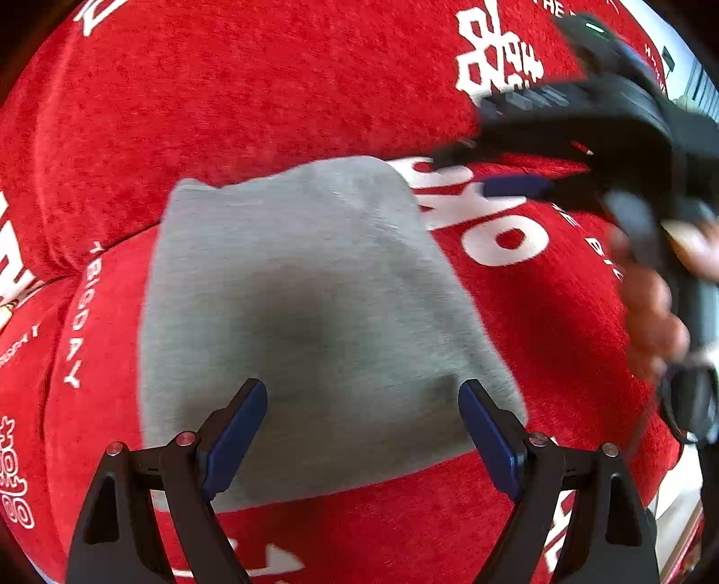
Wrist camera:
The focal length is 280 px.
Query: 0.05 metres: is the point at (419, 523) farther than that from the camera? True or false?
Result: true
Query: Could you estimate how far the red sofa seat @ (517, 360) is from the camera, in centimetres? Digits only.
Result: 17
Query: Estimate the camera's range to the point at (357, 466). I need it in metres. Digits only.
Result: 0.12
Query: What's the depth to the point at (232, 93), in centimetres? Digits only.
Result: 18
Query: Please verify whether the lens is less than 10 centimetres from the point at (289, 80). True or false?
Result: false
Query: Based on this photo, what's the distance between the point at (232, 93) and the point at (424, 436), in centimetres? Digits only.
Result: 31
